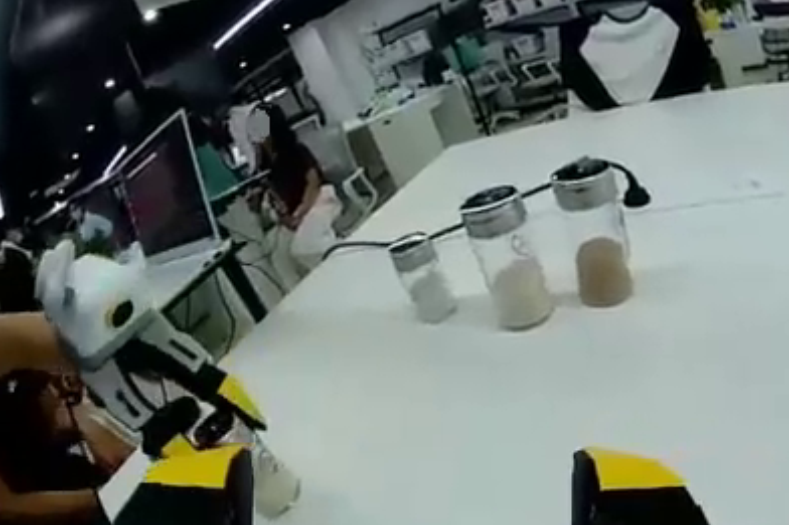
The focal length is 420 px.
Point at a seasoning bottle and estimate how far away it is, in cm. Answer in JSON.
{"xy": [494, 214], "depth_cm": 33.0}
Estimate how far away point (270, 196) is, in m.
2.185
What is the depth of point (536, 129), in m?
1.033
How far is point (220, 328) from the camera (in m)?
2.334
